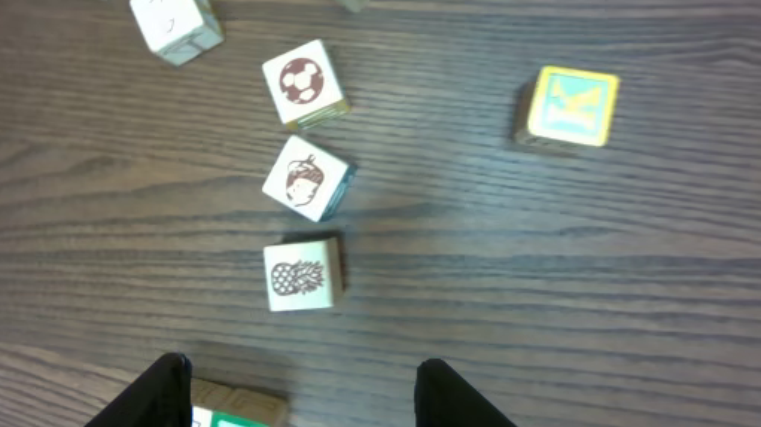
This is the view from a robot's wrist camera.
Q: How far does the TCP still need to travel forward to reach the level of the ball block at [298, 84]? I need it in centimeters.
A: Looks like 15.2 centimeters.
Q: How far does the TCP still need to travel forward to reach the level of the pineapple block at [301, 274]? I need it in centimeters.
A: Looks like 11.5 centimeters.
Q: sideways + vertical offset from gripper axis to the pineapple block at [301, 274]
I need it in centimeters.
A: Move 0.8 centimeters to the left and 4.9 centimeters down.
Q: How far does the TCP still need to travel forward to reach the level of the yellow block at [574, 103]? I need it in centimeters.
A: Looks like 12.5 centimeters.
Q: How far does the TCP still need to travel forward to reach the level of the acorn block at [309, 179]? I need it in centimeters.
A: Looks like 13.2 centimeters.
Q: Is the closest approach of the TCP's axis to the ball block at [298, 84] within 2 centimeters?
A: No
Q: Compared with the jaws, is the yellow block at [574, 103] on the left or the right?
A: Right, as far as I can tell.
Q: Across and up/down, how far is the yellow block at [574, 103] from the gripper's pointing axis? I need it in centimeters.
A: The in-plane displacement from the gripper axis to the yellow block at [574, 103] amounts to 10.4 centimeters to the right and 2.7 centimeters up.
